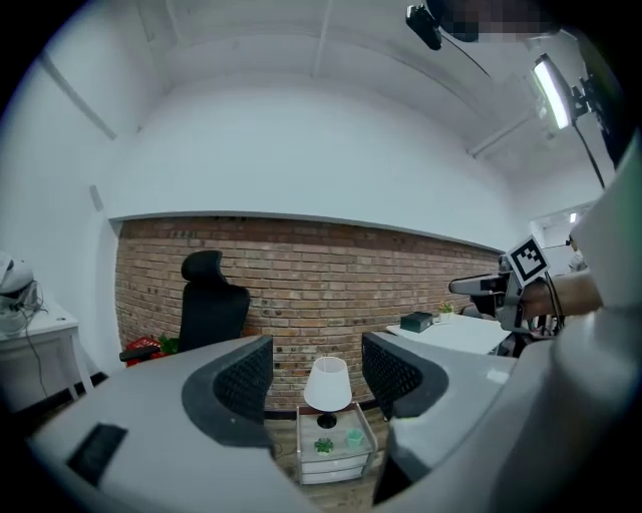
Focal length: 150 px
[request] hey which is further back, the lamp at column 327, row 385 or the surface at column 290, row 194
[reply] Seen from the camera, of the lamp at column 327, row 385 and the surface at column 290, row 194 the further one is the surface at column 290, row 194.
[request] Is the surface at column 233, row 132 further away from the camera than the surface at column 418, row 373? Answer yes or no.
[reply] Yes.
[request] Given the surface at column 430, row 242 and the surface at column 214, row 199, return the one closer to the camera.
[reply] In the comparison between the surface at column 430, row 242 and the surface at column 214, row 199, the closer to the camera is the surface at column 214, row 199.
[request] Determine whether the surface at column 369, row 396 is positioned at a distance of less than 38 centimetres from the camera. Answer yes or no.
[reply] No.
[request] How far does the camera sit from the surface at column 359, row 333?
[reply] The depth of the surface at column 359, row 333 is 96.8 centimetres.
